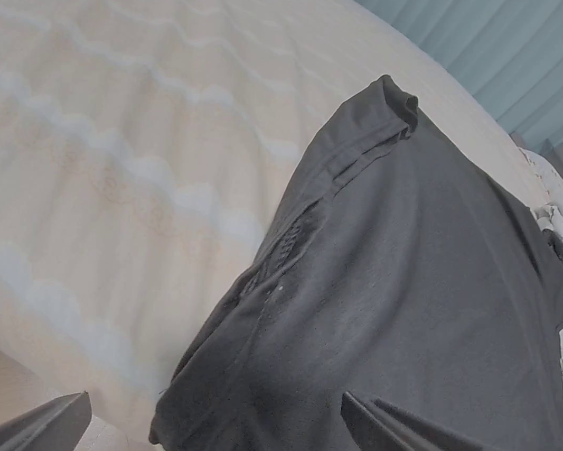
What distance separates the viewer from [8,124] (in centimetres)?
9.4

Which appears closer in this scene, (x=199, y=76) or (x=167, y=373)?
(x=167, y=373)

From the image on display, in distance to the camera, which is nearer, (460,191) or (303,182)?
(303,182)

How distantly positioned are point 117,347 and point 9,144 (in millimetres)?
113

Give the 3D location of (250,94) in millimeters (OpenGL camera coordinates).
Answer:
(-19, 95, -192)

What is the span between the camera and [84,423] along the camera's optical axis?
0.207 feet

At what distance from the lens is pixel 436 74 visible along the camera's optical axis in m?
0.79

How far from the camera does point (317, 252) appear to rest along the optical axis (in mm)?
141

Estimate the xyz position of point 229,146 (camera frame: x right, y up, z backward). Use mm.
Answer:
(-28, 46, -153)

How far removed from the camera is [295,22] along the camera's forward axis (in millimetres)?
366

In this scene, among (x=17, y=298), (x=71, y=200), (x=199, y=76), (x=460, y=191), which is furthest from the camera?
(x=460, y=191)

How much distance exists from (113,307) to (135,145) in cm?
8.2

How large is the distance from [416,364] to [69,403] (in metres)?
0.18

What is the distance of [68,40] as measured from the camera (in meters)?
0.14

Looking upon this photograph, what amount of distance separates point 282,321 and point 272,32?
0.32 meters

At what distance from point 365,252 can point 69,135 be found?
172 mm

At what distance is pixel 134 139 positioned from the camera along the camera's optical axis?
4.94 inches

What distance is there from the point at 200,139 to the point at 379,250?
0.405ft

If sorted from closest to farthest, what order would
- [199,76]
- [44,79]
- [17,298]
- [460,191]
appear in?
[17,298] → [44,79] → [199,76] → [460,191]

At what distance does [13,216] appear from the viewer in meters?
0.08

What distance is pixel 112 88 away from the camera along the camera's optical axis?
5.38 inches

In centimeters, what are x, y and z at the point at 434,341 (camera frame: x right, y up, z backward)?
(10.7, -7.3, -16.9)

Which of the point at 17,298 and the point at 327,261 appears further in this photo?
the point at 327,261
